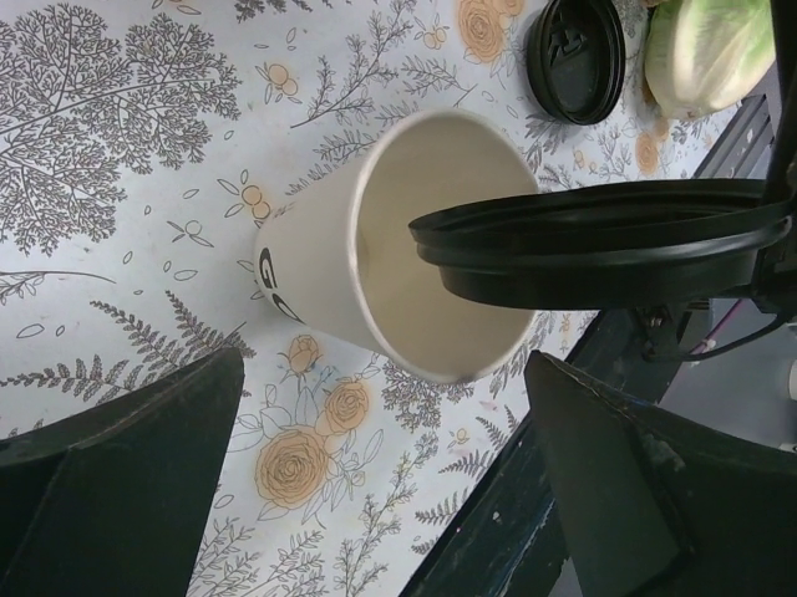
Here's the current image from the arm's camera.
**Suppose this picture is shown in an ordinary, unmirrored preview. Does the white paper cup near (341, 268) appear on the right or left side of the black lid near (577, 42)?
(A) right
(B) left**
B

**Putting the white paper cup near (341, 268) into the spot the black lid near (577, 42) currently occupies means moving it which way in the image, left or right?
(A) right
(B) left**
A

